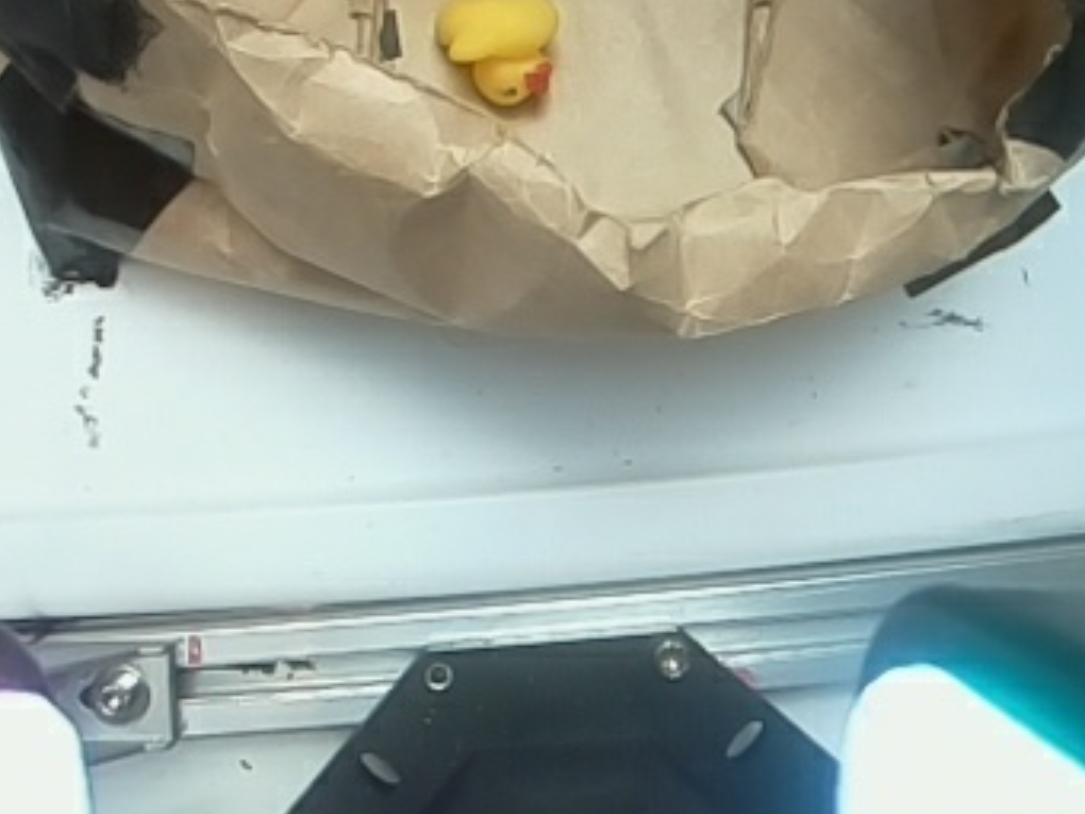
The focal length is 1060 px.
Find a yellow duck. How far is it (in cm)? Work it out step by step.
Location: (493, 30)
Edges: (445, 49), (544, 49)
Size in pixels = 544 - 445 = 99 px
Actual size ≈ 2.7 cm
Distance from the camera = focal length · actual size / size in pixels = 1060 · 2.7 / 99 = 28.9 cm
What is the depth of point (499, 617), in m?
0.288
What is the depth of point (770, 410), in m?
0.289
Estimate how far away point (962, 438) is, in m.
0.286
